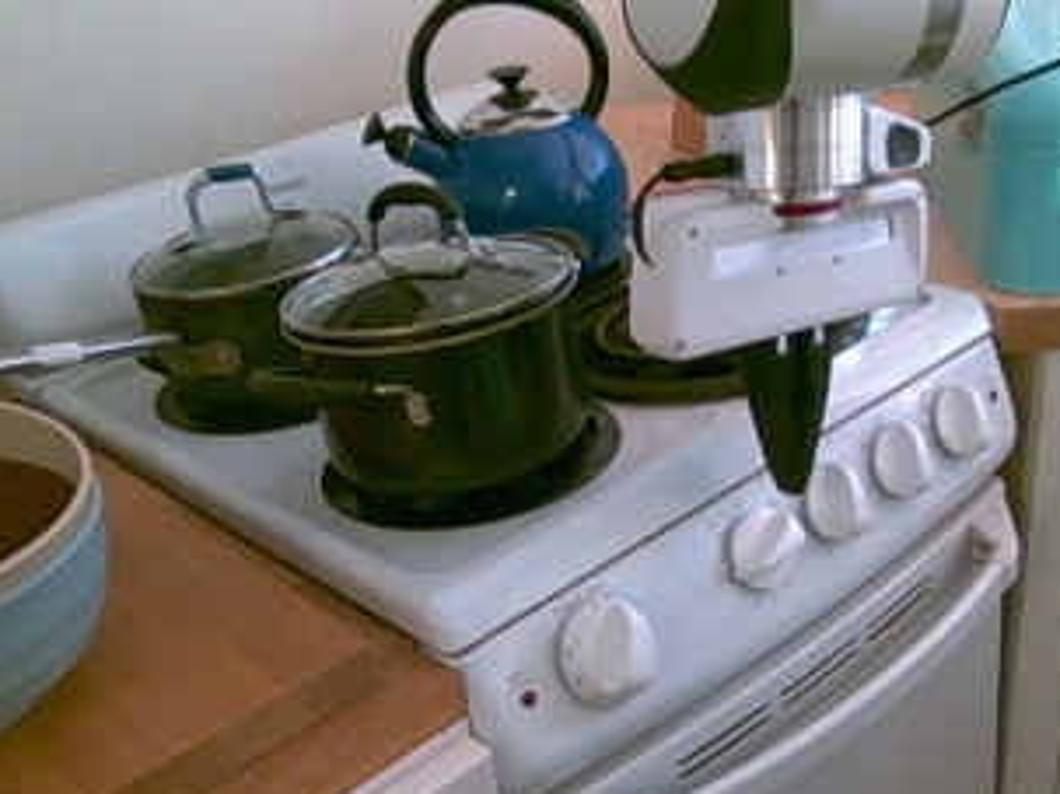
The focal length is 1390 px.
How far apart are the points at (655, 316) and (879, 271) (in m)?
0.155
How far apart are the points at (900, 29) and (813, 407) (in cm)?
24.2
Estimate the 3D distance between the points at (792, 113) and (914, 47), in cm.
9.6
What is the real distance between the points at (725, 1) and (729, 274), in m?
0.180
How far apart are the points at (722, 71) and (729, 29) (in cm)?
1.9
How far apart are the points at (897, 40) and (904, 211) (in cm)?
19.0
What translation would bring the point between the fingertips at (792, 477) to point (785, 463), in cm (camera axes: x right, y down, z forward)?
-0.6, -0.6, -2.1
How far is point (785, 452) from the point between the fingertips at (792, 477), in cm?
2.8
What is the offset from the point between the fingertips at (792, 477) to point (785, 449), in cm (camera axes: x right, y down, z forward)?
-0.6, -1.4, -2.6
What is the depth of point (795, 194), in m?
0.724
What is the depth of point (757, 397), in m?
0.789
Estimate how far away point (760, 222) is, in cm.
72.3
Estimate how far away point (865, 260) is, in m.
0.781
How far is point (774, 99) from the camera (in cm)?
60.7
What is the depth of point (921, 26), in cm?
60.5
